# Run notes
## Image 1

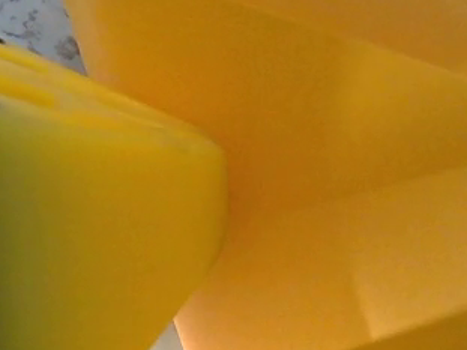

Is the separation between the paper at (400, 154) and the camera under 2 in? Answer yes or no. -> no
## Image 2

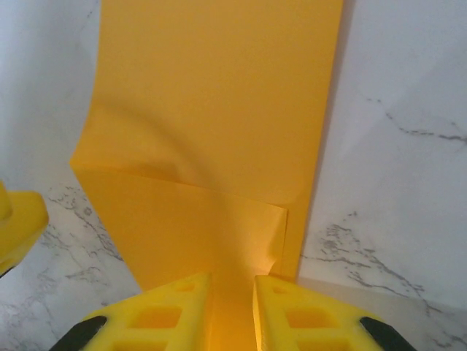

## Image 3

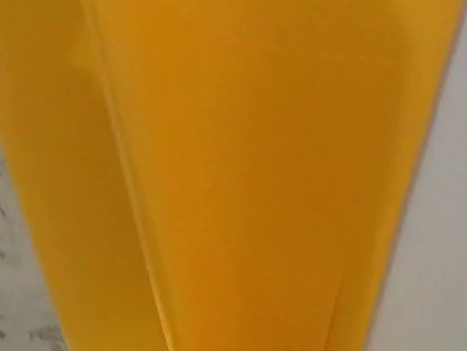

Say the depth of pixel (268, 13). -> about 4.2 in
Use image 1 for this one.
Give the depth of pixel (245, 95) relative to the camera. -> about 3.4 in
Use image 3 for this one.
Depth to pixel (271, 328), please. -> about 3.9 in
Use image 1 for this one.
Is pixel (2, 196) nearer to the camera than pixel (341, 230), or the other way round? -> pixel (2, 196)
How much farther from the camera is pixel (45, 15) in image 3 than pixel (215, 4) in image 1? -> 1.5 in
